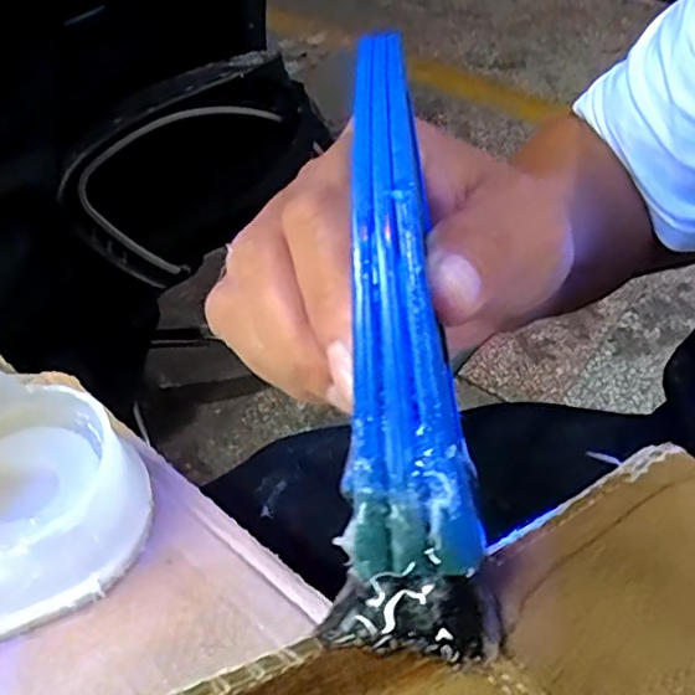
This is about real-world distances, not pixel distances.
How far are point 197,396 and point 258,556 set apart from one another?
0.989 meters

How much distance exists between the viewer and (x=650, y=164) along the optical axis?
13.03 inches

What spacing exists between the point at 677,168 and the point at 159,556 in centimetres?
30.3

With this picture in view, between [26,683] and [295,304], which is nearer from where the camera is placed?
[295,304]

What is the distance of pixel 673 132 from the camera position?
0.312 m

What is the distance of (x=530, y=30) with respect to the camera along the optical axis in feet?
7.534

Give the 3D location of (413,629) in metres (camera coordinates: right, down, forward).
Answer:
(0.012, 0.051, 0.125)

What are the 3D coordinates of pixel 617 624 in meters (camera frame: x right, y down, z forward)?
(0.052, 0.054, 0.134)

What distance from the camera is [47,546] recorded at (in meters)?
0.281

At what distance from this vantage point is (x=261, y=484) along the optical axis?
54.2 centimetres

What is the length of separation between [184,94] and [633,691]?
722mm

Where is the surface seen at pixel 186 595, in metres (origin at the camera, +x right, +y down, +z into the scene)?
(-0.073, 0.112, 0.314)

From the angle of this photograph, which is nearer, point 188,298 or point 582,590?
point 582,590

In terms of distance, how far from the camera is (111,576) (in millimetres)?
317

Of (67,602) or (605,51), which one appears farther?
(605,51)

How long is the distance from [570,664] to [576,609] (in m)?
0.011

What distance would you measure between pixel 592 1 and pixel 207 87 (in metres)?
2.221

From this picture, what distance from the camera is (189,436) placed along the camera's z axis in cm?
121.8

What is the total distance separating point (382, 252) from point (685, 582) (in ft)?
0.307

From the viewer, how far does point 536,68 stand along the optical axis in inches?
82.64

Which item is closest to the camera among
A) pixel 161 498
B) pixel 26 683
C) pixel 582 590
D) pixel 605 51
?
pixel 582 590

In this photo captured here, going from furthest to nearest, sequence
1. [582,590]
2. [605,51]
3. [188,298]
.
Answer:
1. [605,51]
2. [188,298]
3. [582,590]

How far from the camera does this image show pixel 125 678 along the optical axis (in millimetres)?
289
